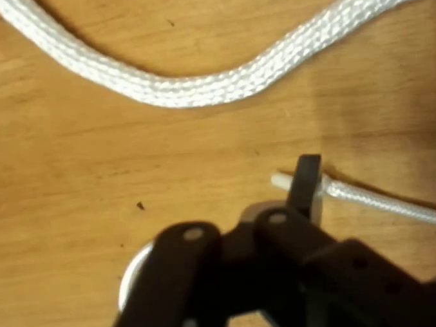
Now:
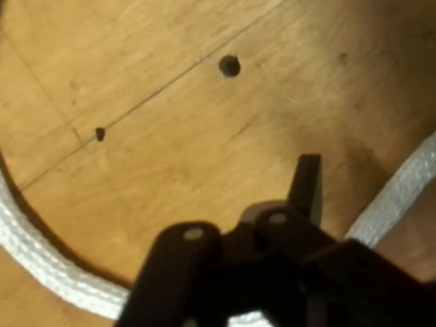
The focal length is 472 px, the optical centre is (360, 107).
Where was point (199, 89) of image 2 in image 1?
out of view
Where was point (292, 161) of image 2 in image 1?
out of view
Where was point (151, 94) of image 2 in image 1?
out of view
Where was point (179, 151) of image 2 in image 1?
out of view
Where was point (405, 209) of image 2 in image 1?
[343, 38]
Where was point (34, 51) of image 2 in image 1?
out of view
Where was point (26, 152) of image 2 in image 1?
out of view
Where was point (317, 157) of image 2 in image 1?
on the gripper
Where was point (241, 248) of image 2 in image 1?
on the gripper
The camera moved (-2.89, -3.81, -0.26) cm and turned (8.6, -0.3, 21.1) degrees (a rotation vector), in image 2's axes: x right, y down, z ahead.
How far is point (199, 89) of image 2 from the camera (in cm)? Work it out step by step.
In image 1: out of view, so can't triangulate
Depth by eye ≈ 20.5 cm
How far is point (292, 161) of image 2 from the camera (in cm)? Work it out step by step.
In image 1: out of view, so can't triangulate
Depth by eye ≈ 20.5 cm
